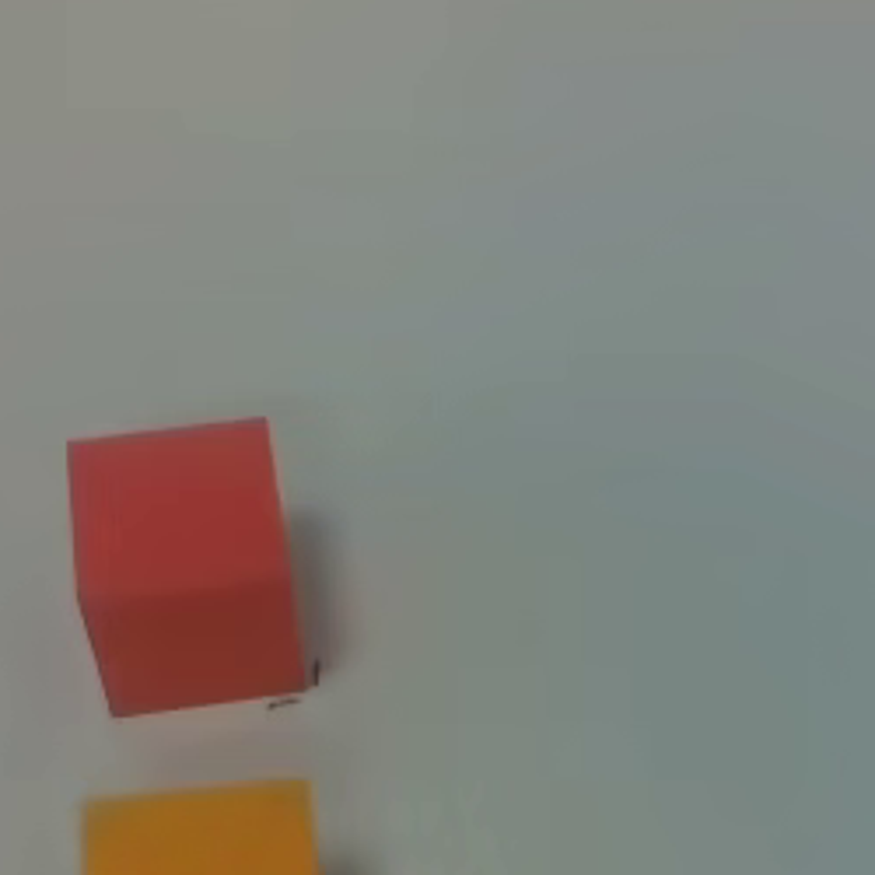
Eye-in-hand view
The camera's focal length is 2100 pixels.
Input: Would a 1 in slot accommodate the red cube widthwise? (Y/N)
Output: N
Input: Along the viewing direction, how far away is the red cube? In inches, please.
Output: 15.9
